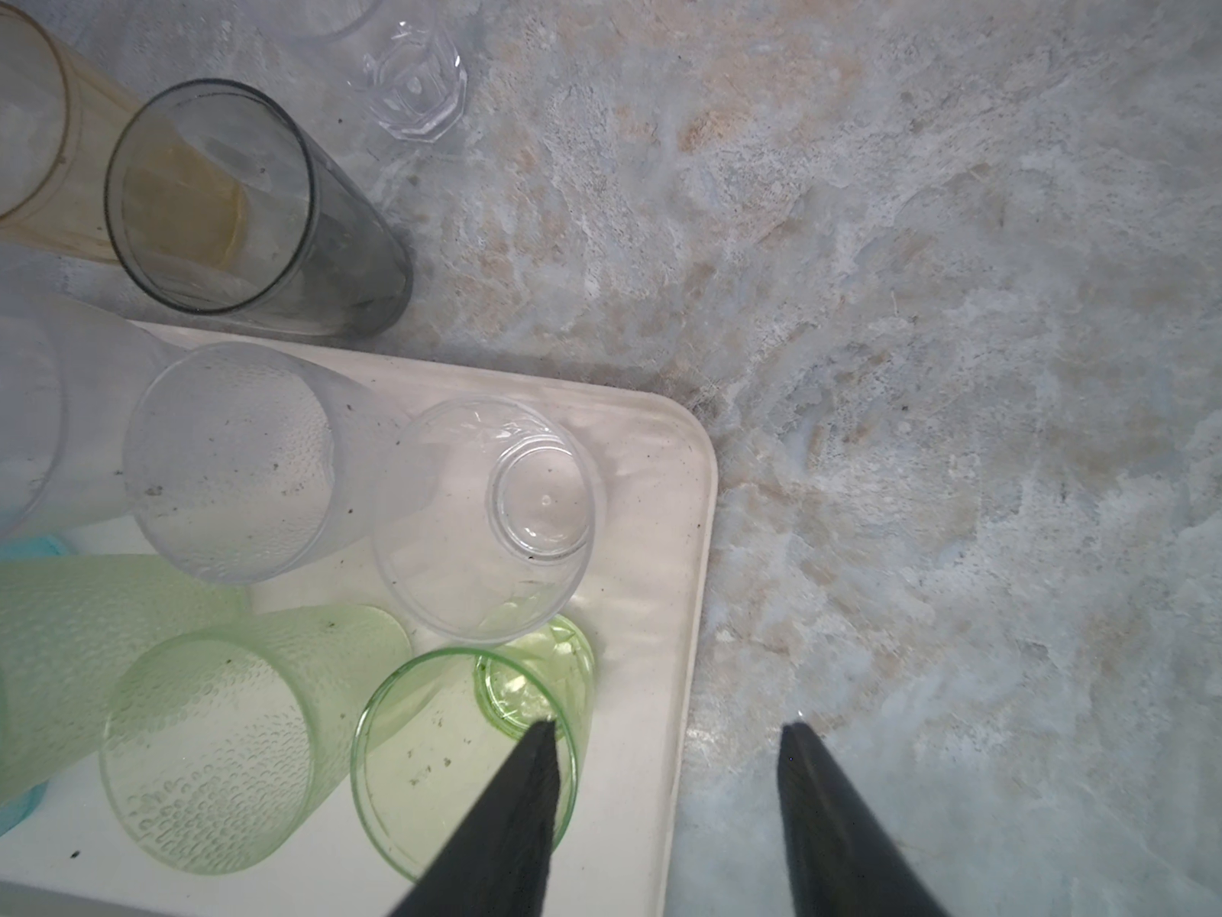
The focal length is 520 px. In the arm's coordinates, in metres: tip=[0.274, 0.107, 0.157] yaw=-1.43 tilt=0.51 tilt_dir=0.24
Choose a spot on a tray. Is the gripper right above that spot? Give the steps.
Tray: at (693, 556)
Where the gripper would land: (680, 587)
Error right in the picture ≈ 0.006 m
Error up in the picture ≈ 0.013 m
Picture right, in the arm's axes = (cos(yaw), sin(yaw)) = (cos(-1.43), sin(-1.43)) = (0.140, -0.990)
Picture up, in the arm's axes = (-sin(yaw), cos(yaw)) = (0.990, 0.140)
Move = error right × picture right + error up × picture up = 0.006 × (0.140, -0.990) + 0.013 × (0.990, 0.140) = (0.014, -0.004) m
Goal = tip + move = (0.274, 0.107) + (0.014, -0.004) = (0.288, 0.103) m
Distance to move = √(0.014² + (-0.004)²) = 0.015 m
Lined up (within 0.02 m)? 0.015 < 0.02, so yes
